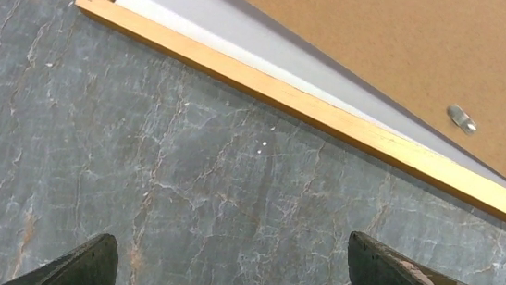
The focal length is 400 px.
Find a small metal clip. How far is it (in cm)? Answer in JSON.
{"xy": [456, 113], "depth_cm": 27.6}
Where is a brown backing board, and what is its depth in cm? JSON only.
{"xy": [495, 43], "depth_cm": 27.4}
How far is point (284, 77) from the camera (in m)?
0.309
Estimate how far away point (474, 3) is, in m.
0.280
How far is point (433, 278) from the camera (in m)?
0.098
